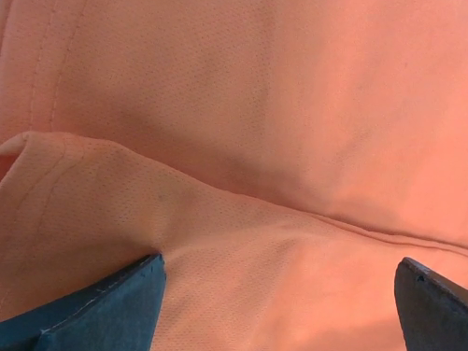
whats the distance to the cloth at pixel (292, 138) from the gripper fingers
I need it in centimeters. 5.1
